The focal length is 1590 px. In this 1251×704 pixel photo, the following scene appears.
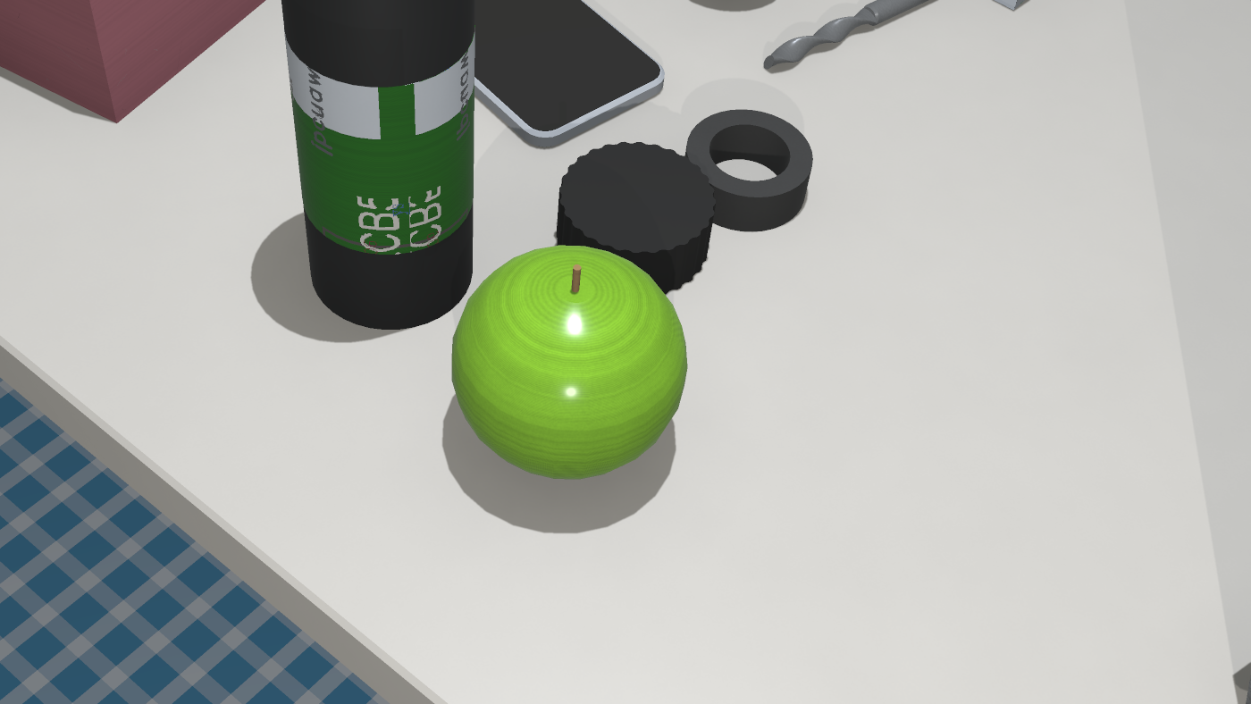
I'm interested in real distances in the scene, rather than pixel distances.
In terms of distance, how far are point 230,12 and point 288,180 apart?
0.097 meters

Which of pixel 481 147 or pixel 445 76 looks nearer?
pixel 445 76

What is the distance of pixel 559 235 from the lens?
602 millimetres

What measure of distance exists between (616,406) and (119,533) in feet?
2.743

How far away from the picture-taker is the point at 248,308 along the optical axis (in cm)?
57.8

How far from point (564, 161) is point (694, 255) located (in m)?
0.080

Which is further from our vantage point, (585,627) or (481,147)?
(481,147)

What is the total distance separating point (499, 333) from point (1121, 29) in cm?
37.7

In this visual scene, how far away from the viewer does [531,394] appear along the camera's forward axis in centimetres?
49.1

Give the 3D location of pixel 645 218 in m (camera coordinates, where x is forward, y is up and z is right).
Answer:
(0.588, 0.049, 0.007)

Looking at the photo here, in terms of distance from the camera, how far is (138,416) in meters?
0.543

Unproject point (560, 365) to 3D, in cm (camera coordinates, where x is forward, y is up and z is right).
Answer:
(48.9, -0.4, -2.0)

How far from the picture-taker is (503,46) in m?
0.669

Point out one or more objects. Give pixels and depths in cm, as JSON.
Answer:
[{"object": "cap", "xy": [639, 209], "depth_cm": 59.1}]

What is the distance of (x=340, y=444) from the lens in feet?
1.780

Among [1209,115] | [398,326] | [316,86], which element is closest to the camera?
[316,86]

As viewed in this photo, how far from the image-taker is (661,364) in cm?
50.3

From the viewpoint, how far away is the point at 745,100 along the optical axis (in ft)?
2.205
